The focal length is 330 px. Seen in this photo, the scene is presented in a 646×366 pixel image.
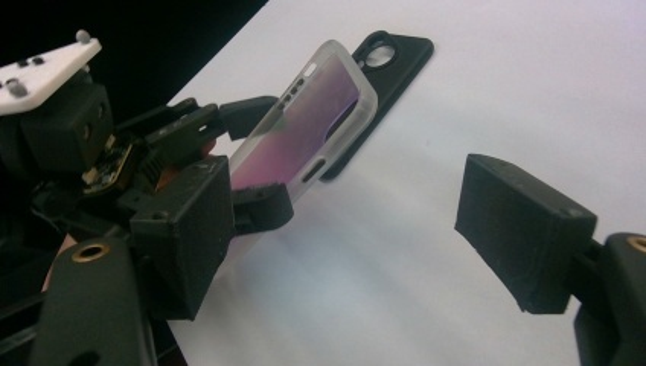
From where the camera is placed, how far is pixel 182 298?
2.86 inches

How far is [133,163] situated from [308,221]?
13.5cm

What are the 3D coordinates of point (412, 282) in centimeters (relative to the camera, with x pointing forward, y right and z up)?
(20.8, 5.6, -6.3)

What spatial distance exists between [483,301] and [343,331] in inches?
3.41

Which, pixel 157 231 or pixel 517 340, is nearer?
pixel 157 231

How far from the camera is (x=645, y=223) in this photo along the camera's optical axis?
0.17 metres

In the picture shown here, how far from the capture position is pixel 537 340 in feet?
0.54

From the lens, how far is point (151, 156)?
19.2 cm

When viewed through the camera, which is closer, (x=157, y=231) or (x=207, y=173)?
(x=157, y=231)

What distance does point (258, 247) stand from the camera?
28.0 centimetres

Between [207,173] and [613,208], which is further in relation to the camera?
[613,208]

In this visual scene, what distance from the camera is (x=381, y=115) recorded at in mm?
290

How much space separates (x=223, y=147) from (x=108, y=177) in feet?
0.68

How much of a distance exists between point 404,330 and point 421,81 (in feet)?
0.68

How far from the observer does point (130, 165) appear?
18.1 centimetres

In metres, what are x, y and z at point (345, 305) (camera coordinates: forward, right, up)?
(0.220, 0.015, -0.082)

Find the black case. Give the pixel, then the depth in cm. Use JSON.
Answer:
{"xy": [396, 52], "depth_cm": 31.0}

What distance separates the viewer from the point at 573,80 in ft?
0.75

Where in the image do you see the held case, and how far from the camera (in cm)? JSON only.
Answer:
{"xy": [320, 124], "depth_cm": 18.0}
